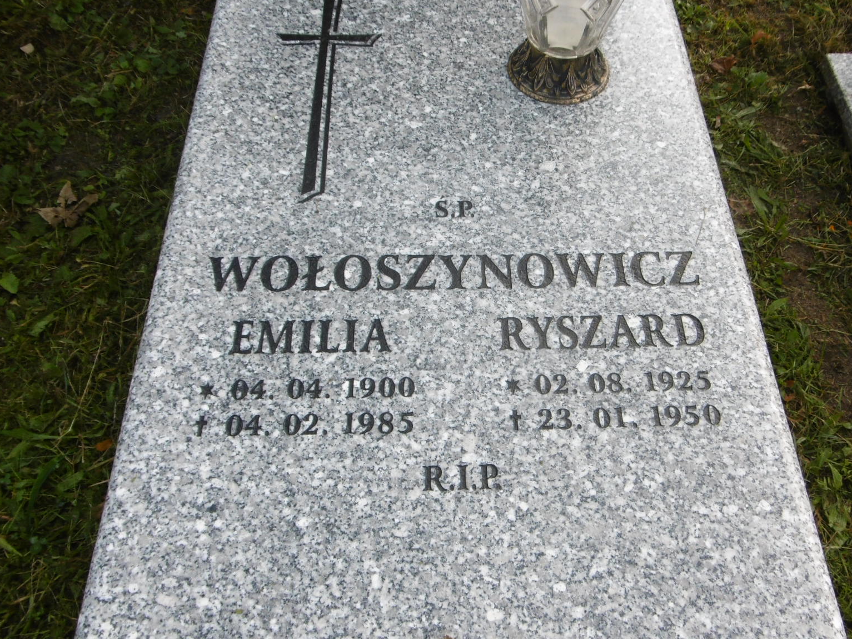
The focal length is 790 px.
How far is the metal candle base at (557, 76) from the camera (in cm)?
125.9
